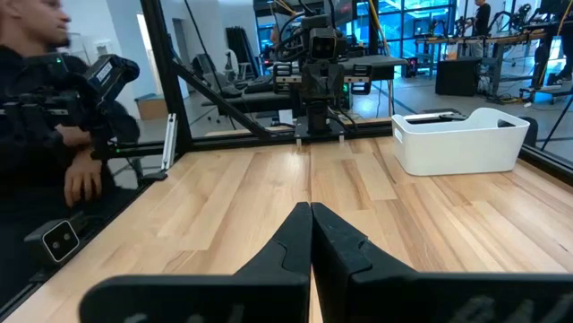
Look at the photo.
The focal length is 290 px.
Prompt: the depth at point (345, 236)? In metres, please.
Response: 0.076 meters

Prompt: From the camera, how far is point (347, 183)? In metres, please.
Response: 0.519 meters

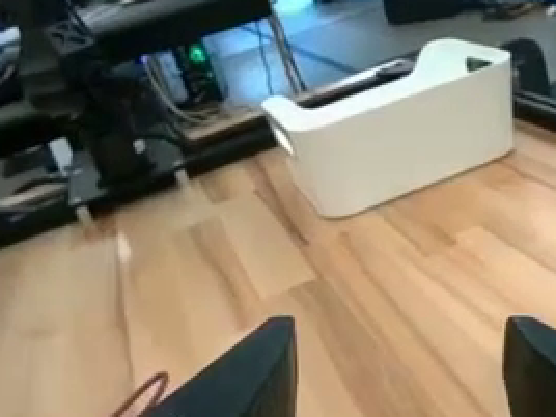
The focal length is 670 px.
Prompt: the depth at point (478, 266)? In metres, please.
Response: 0.427 meters

Prompt: From the camera, how far is point (341, 245)? In metres, please.
Response: 0.505 meters

